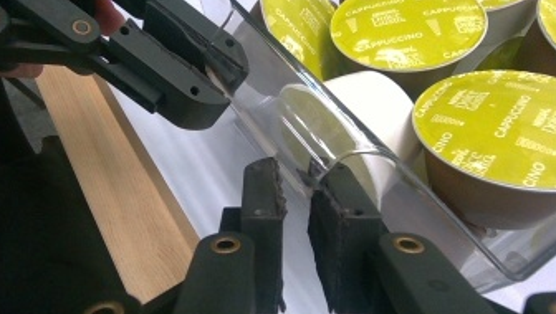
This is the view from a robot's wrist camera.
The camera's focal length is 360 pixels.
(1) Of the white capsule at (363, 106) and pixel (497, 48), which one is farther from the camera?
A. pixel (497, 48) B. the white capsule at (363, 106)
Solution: A
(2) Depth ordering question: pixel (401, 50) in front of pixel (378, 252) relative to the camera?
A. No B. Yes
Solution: A
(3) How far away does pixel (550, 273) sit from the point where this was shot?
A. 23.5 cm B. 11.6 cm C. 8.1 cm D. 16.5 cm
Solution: D
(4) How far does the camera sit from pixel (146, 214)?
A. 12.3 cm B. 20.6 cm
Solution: B
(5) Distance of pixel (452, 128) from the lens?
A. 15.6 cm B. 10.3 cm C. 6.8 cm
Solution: B
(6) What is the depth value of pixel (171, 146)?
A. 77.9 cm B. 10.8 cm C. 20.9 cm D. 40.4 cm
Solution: C
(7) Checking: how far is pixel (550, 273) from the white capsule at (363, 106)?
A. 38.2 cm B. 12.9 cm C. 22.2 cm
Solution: B
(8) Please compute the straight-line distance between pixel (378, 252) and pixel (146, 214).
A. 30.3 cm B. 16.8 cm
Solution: B
